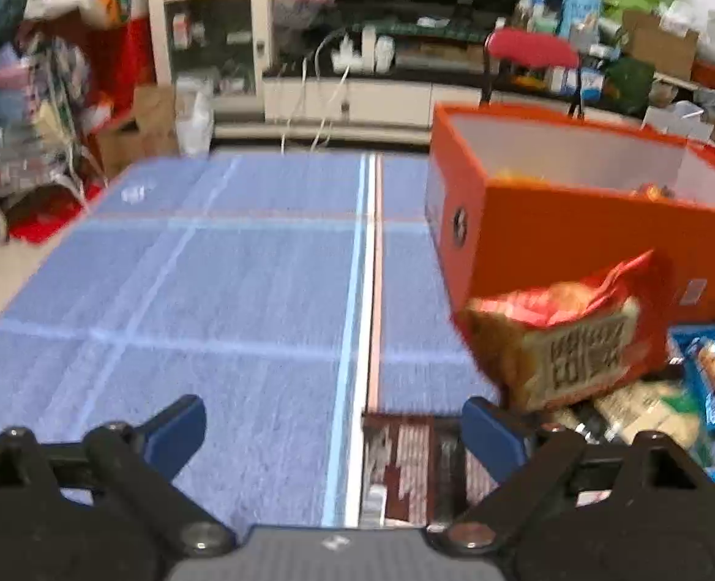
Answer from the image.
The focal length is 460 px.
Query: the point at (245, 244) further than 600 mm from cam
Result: No
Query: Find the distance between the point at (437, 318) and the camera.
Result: 304 mm
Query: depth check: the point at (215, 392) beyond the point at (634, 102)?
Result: No
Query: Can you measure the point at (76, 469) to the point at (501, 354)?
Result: 172 mm
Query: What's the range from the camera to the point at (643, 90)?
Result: 1243 mm
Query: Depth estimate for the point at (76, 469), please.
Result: 78 mm
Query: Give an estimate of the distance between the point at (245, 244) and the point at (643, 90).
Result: 1538 mm
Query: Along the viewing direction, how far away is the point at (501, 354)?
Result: 197 mm
